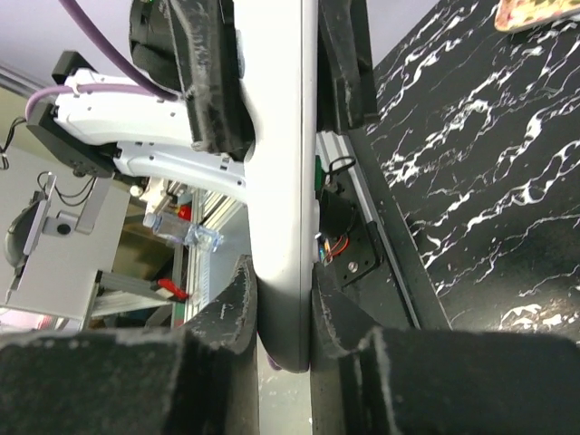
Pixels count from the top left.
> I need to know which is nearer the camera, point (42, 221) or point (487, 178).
point (487, 178)
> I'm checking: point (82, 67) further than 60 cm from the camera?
Nope
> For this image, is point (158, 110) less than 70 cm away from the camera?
Yep
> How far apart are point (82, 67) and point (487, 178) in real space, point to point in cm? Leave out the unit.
45.5
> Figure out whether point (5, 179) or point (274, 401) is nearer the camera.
point (274, 401)
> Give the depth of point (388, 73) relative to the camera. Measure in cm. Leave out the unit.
60.3
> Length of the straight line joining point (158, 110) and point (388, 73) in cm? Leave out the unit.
43.0
